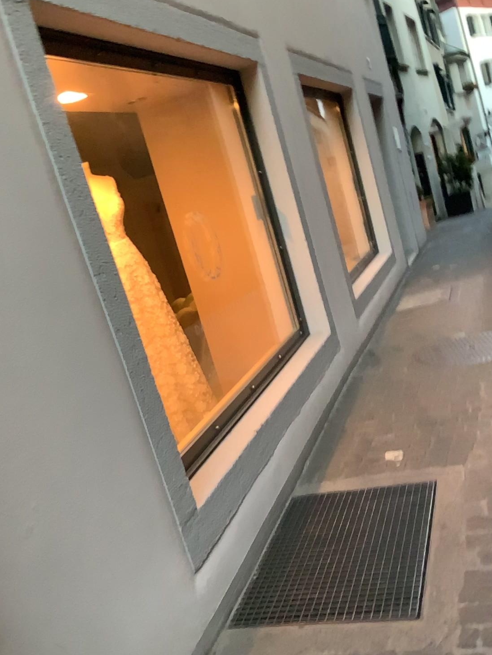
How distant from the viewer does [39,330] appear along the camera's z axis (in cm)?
184

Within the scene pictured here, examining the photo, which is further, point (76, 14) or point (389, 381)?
point (389, 381)

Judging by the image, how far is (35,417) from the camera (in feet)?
5.72

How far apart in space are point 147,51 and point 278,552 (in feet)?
7.29

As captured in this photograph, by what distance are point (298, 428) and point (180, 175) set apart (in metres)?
1.88

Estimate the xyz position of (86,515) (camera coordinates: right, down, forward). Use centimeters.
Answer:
(-41, 49, 184)

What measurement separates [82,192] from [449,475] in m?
1.82

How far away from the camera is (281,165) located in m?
4.48

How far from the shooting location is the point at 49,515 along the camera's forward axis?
171cm

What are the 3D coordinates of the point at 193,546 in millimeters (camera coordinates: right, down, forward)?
(-171, 721, 2355)

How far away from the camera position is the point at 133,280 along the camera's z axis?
13.9ft

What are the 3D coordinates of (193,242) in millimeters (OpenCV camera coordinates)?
(-328, -533, 4559)

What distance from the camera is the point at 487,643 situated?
1.92 m

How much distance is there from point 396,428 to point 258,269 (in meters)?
1.47

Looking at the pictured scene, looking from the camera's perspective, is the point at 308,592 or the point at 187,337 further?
the point at 187,337

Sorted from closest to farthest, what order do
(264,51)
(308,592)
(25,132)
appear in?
(25,132) < (308,592) < (264,51)

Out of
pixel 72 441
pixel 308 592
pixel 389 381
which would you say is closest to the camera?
pixel 72 441

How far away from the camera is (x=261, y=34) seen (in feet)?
15.0

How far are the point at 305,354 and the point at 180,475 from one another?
1.76 m

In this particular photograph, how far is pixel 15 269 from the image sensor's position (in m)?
1.80

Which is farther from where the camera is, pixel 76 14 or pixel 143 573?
pixel 76 14

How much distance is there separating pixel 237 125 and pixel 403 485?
2.49m

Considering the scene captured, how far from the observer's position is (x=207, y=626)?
7.51 feet
